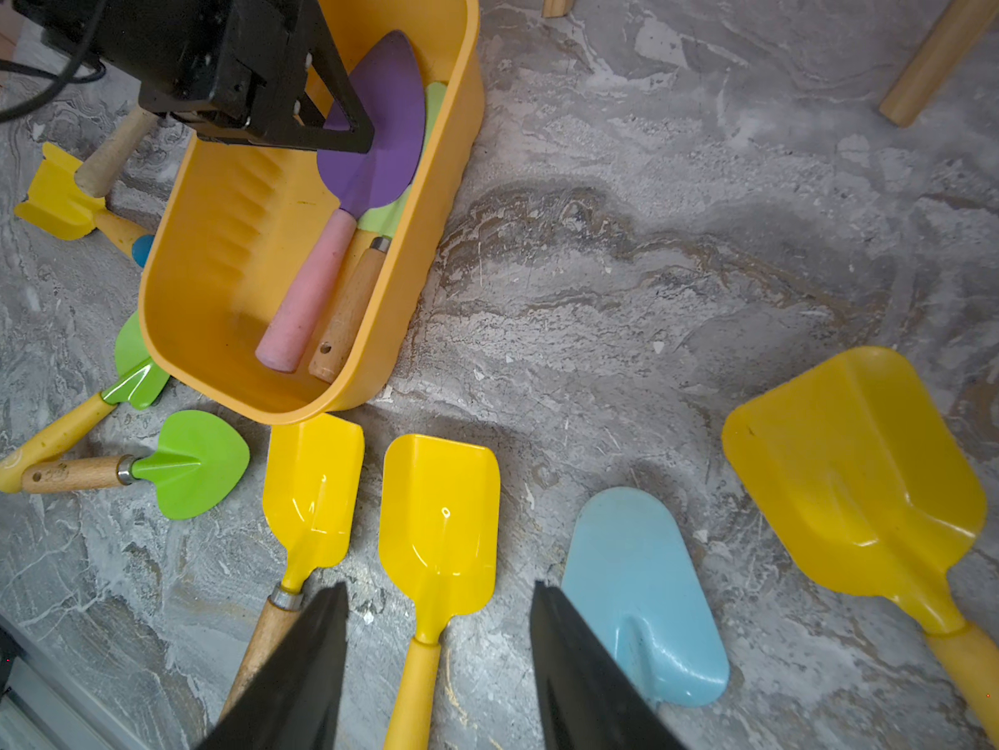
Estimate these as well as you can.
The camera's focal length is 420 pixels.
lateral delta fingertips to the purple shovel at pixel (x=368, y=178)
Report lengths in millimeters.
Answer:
left: 51 mm
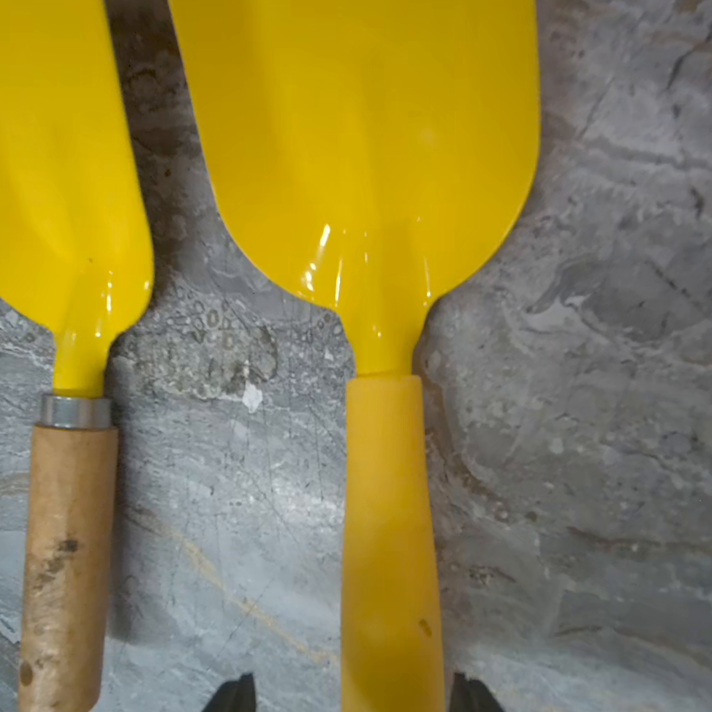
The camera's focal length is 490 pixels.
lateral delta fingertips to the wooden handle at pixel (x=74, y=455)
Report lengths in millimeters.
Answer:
left: 79 mm
